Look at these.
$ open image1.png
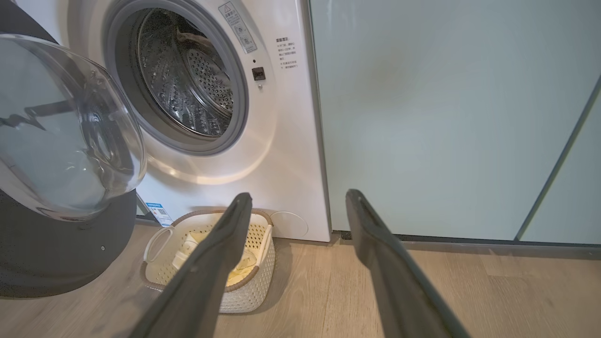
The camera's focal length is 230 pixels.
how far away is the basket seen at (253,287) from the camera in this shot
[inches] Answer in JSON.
{"value_in": 18.4}
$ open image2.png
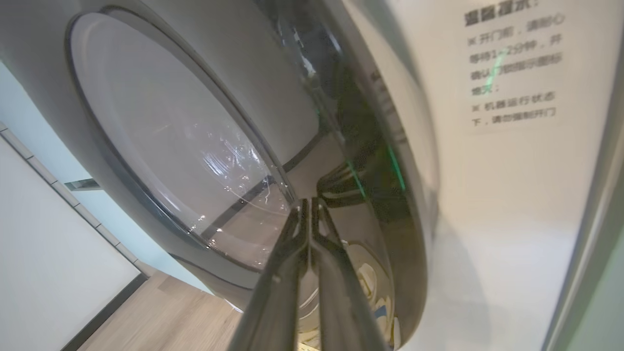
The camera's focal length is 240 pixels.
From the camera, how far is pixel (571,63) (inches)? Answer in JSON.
{"value_in": 2.4}
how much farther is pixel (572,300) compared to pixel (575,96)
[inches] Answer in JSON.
{"value_in": 1.7}
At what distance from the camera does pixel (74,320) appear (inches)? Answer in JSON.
{"value_in": 30.7}
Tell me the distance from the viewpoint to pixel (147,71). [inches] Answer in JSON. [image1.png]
{"value_in": 20.8}
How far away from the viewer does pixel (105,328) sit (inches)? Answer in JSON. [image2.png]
{"value_in": 27.6}
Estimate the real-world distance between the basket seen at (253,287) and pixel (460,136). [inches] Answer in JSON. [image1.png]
{"value_in": 18.8}
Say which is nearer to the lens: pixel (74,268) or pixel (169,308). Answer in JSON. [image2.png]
{"value": "pixel (169,308)"}
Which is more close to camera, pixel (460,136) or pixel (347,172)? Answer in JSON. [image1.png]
{"value": "pixel (460,136)"}
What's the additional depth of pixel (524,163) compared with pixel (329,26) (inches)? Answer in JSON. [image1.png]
{"value_in": 2.2}
